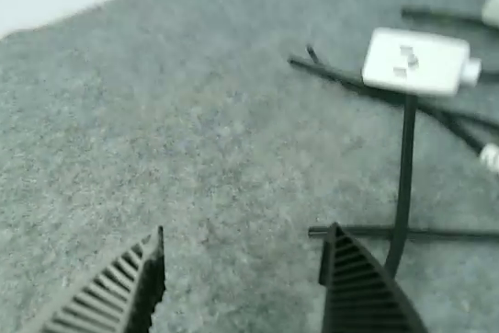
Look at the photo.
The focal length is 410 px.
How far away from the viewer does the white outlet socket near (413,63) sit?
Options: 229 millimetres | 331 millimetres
229 millimetres
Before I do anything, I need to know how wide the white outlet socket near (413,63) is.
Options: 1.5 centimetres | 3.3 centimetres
3.3 centimetres
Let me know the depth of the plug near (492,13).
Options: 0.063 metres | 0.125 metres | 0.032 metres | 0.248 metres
0.248 metres
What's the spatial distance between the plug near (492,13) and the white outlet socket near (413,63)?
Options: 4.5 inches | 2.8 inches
2.8 inches
